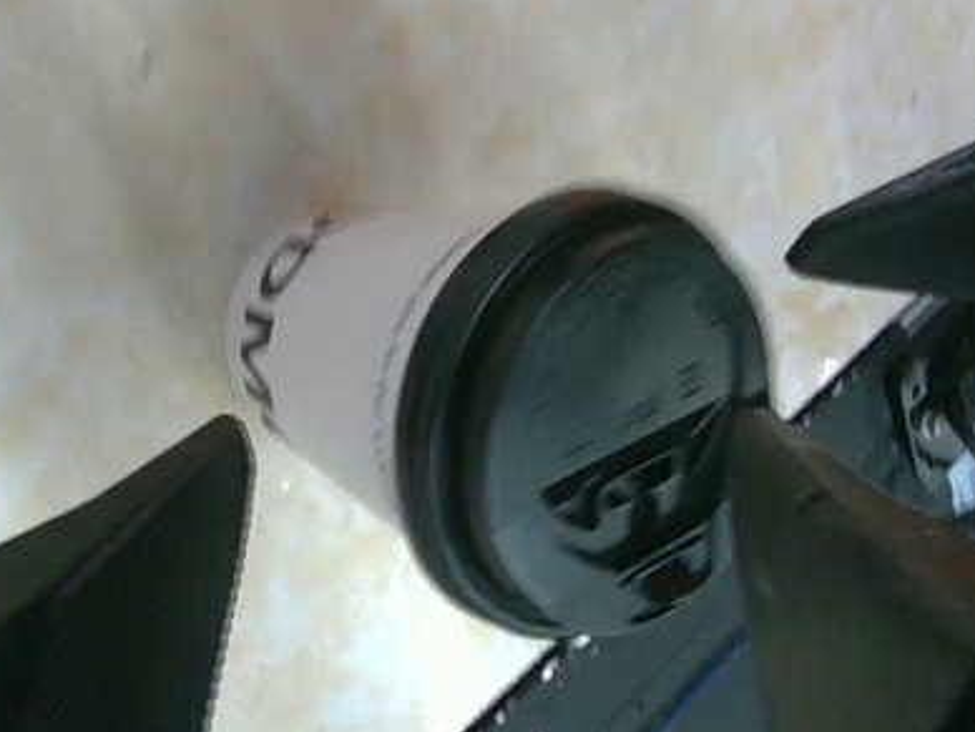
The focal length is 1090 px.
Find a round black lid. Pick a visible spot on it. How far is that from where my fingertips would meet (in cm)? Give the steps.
Where the fingertips would meet: pixel (487, 438), depth: about 14.9 cm
Round black lid: pixel (584, 373), depth: about 19.4 cm
Ahead = object depth - fingertip depth = 19.4 - 14.9 = 4.5 cm
Right of the fingertips: about 1.7 cm
Down from the fingertips: about -0.6 cm
Distance = sqrt(ahead^2 + right^2 + down^2) = sqrt(4.5^2 + 1.7^2 + (-0.6)^2) = 4.8 cm
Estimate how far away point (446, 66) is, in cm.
31.2
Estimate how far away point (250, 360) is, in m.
0.27
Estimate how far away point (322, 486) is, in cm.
30.7
